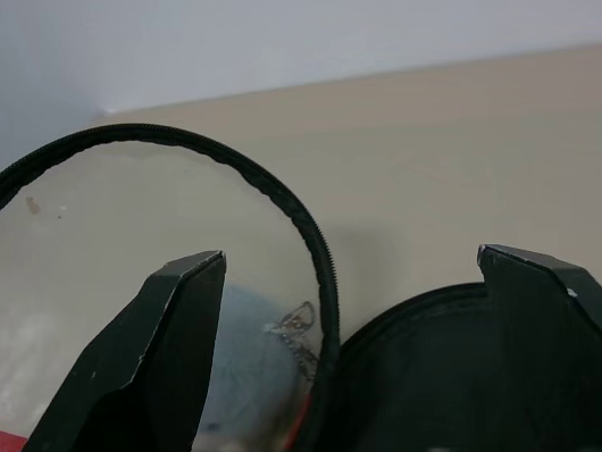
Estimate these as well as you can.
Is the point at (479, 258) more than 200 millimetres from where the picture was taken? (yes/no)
no
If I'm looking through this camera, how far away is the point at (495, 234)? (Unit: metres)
0.254 metres
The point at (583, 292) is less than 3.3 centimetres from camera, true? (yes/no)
no
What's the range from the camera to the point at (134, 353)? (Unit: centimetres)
6.2 centimetres
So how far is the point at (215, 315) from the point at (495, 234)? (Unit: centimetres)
20.7 centimetres
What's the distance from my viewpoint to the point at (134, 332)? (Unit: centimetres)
6.6 centimetres
